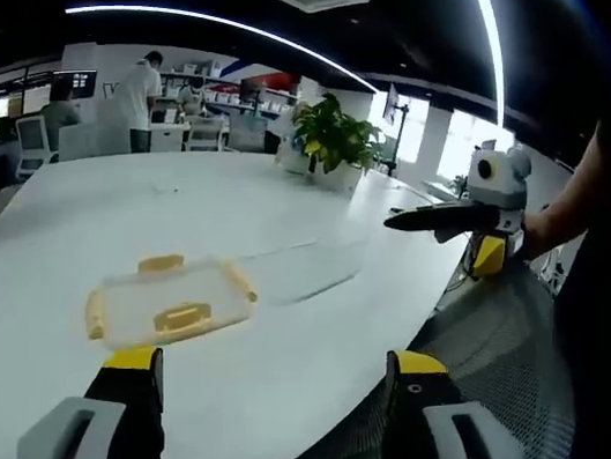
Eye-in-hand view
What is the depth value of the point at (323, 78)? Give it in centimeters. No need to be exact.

576 centimeters.

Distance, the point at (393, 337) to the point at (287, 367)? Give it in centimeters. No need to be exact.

16 centimeters.

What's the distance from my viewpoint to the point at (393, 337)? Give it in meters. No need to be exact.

0.29 meters.

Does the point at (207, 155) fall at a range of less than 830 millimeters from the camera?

No.

